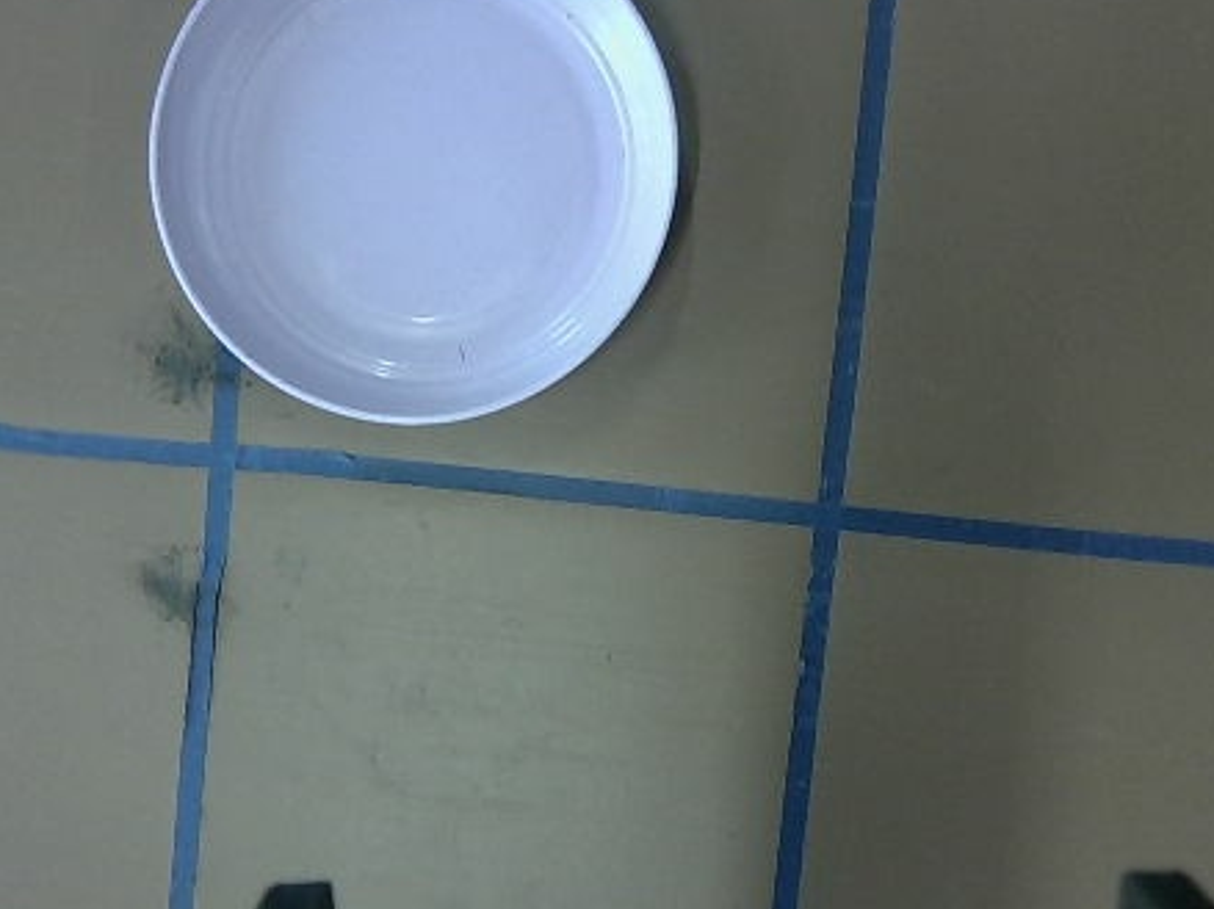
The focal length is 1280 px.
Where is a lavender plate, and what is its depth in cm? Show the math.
Pixel: (413, 153)
Opposite edges: (147, 156), (678, 156)
Size in pixels = 678 - 147 = 531 px
Physical size ~ 20.0 cm
Distance = focal length * physical size / size in pixels = 1280 * 20.0 / 531 = 48.2 cm
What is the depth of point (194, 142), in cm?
49.0
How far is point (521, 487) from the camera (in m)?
0.506
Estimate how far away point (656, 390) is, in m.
0.501
